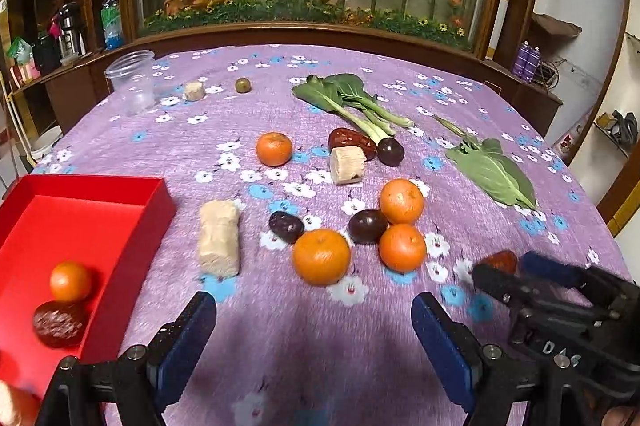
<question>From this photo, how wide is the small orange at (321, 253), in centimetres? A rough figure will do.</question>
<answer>The breadth of the small orange at (321, 253) is about 3 cm.</answer>
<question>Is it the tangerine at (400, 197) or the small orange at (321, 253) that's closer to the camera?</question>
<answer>Depth-wise, of the tangerine at (400, 197) and the small orange at (321, 253), the nearer is the small orange.</answer>
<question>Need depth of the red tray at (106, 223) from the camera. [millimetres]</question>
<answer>The depth of the red tray at (106, 223) is 187 mm.</answer>
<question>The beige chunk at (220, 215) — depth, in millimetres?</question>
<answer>The distance between the lens and the beige chunk at (220, 215) is 185 mm.</answer>
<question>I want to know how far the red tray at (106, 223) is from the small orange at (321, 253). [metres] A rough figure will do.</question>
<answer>The distance from the red tray at (106, 223) to the small orange at (321, 253) is 0.19 m.</answer>
